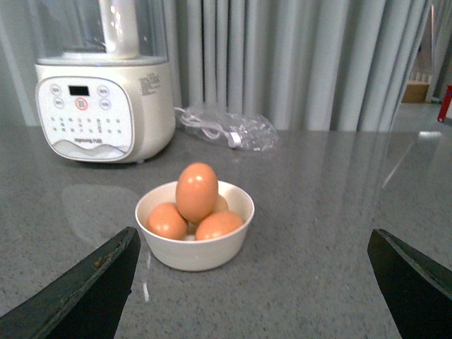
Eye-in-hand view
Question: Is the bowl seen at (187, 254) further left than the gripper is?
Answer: Yes

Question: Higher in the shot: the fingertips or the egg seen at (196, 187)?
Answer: The egg seen at (196, 187)

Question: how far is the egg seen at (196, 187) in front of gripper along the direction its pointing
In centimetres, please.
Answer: 15.2

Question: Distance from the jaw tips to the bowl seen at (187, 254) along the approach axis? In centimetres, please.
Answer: 10.1

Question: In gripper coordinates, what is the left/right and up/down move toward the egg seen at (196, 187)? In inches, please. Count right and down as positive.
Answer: [-1.5, 3.1]

